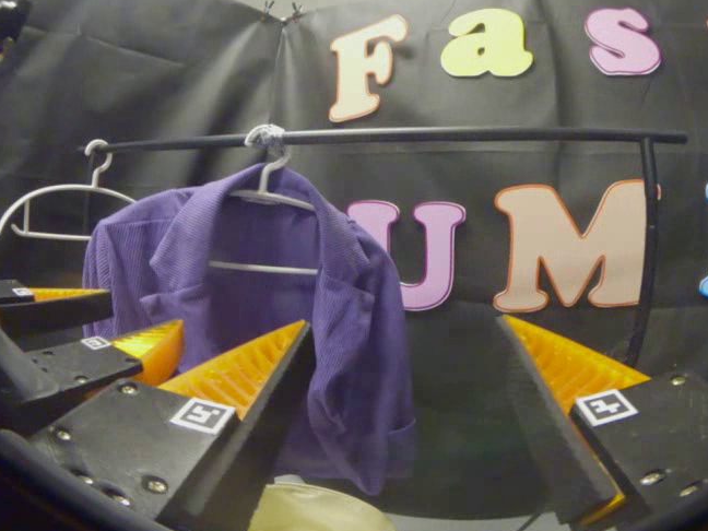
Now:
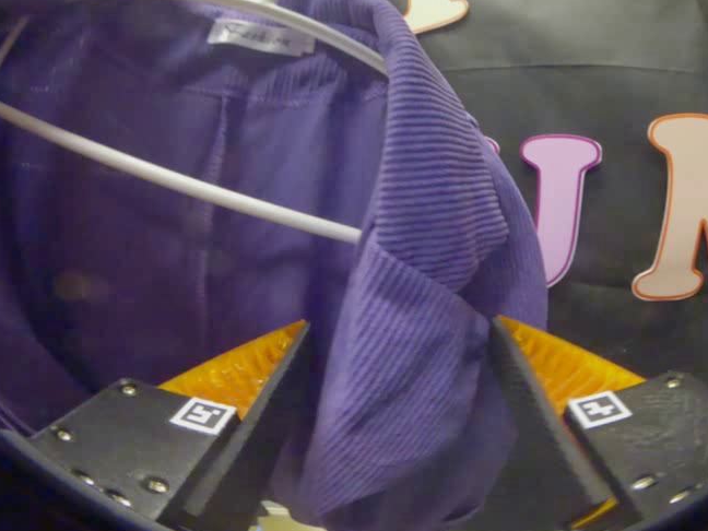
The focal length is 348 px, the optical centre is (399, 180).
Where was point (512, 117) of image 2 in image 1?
[408, 189]
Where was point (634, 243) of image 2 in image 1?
[492, 272]
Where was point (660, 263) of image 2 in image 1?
[511, 287]
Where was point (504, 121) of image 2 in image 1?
[402, 192]
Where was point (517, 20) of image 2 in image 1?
[413, 113]
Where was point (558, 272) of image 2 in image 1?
[443, 293]
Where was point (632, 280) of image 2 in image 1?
[492, 298]
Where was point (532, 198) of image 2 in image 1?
[420, 246]
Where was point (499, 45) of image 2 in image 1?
[400, 134]
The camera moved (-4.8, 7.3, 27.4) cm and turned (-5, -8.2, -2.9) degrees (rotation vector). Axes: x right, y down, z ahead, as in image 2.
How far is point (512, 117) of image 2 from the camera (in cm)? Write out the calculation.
Match in image 1: (408, 189)
Lens distortion: too large to triangulate
Depth by eye ≈ 53.7 cm
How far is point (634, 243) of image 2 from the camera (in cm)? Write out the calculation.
Match in image 1: (492, 272)
Lens distortion: too large to triangulate
Depth by eye ≈ 40.7 cm
